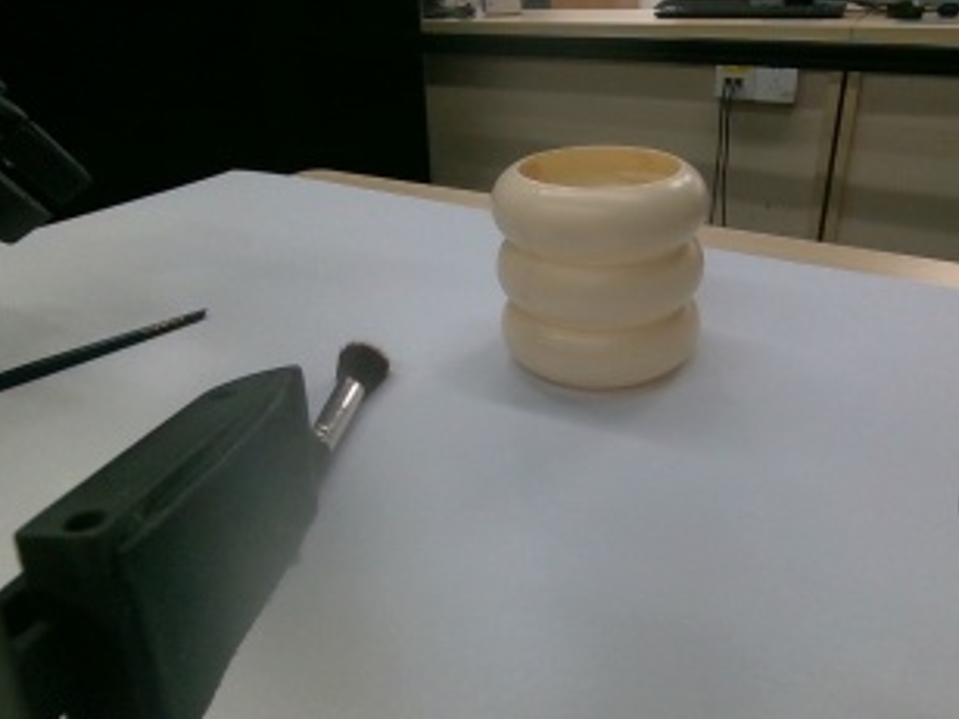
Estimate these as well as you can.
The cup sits 29.7cm from the camera.
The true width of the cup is 9.6cm.
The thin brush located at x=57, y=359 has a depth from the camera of 36.8cm.
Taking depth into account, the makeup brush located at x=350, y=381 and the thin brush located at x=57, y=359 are 18.3cm apart.
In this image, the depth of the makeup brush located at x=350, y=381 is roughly 32.2cm.
